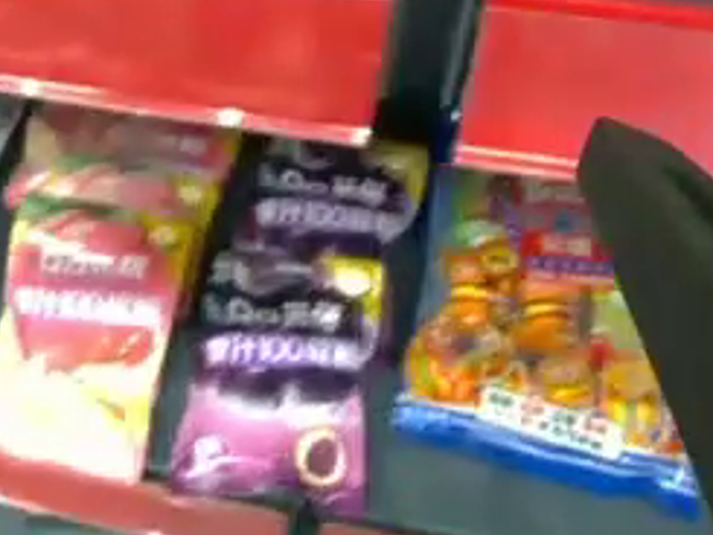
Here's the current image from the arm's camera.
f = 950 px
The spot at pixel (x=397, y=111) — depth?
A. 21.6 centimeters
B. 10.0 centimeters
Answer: A.
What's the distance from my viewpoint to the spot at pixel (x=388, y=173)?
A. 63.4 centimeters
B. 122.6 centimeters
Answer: A.
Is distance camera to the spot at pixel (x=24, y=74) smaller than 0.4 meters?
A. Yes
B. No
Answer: A.
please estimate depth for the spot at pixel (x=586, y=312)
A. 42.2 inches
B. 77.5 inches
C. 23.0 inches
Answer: C.
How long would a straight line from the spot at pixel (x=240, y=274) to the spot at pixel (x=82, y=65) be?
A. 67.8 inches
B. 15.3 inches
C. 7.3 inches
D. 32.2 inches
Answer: B.
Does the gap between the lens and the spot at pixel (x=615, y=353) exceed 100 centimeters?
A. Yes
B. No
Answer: B.
